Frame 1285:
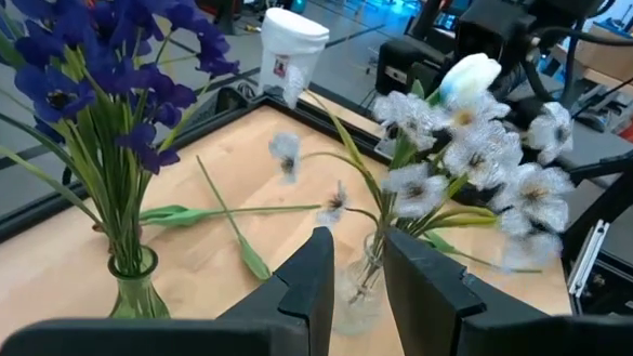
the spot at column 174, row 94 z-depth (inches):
7.9
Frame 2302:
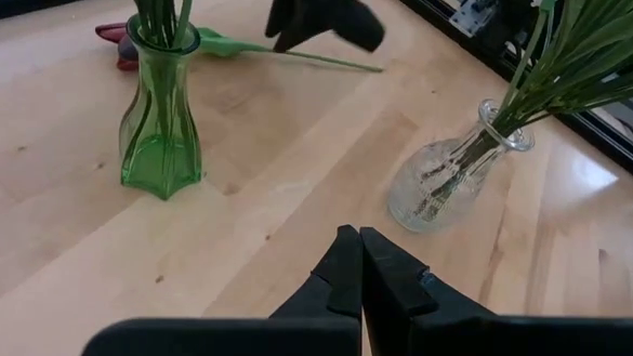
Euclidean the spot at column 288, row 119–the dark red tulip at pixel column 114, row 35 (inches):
6.9
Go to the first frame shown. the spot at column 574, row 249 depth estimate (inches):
27.2
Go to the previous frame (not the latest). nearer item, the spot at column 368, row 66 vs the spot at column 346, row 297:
spot at column 346, row 297
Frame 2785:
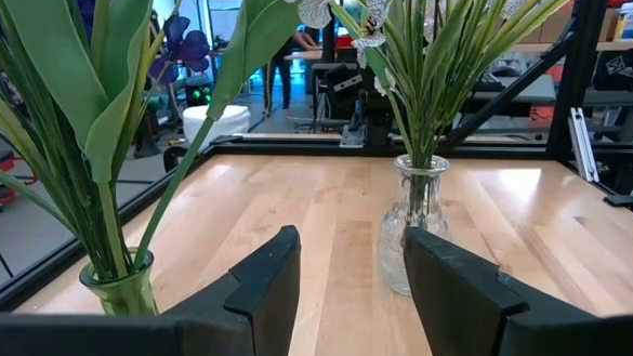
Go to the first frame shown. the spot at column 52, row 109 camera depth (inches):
5.7
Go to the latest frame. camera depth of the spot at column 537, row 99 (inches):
38.8
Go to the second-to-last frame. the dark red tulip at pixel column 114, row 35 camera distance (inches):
12.6
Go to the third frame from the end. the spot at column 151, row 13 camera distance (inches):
7.1
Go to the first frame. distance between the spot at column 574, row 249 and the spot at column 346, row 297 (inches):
22.0
